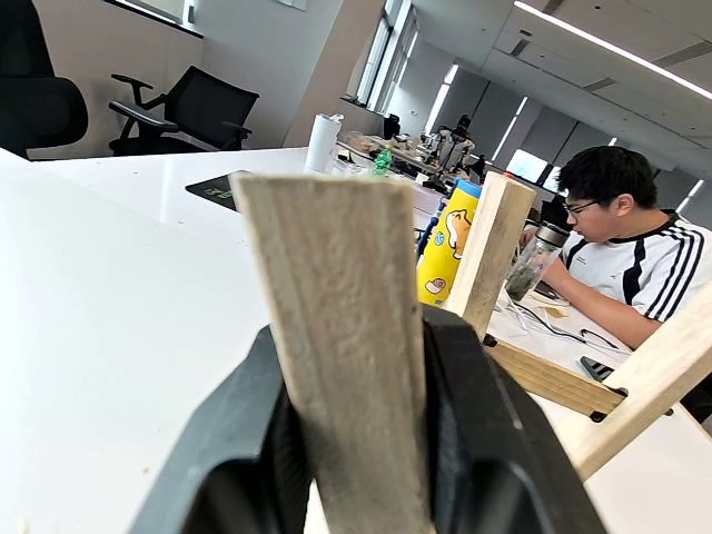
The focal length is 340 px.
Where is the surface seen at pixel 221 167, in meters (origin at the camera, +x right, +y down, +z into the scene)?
(-0.330, -0.288, 0.786)

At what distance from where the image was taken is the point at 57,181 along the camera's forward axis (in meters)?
0.450

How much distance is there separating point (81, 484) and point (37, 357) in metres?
0.110

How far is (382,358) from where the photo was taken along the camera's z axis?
2.37 inches

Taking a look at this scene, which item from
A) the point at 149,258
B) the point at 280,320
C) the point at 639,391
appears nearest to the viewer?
the point at 280,320

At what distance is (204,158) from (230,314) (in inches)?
22.96

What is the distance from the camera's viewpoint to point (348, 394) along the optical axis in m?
0.062

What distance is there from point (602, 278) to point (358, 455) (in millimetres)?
1145

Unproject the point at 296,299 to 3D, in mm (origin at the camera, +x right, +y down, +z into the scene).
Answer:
(-12, 2, 58)

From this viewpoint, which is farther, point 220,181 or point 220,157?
point 220,157

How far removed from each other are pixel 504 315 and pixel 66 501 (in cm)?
66.7

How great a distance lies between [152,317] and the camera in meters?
0.316

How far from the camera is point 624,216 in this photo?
90.8 cm

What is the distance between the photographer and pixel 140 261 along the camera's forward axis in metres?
0.378

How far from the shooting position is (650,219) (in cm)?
90.3

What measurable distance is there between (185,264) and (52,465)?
0.842ft

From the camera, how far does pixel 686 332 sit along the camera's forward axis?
14.0 centimetres

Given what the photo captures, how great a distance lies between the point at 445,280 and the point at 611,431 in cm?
40.0

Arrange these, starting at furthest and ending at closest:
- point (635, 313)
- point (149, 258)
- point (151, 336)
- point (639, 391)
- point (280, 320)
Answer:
point (635, 313) → point (149, 258) → point (151, 336) → point (639, 391) → point (280, 320)

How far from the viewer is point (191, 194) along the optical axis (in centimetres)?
59.1

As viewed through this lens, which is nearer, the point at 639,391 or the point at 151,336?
the point at 639,391

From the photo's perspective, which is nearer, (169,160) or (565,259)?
(169,160)

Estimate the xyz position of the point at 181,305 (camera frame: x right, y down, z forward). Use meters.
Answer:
(-0.186, 0.015, 0.345)
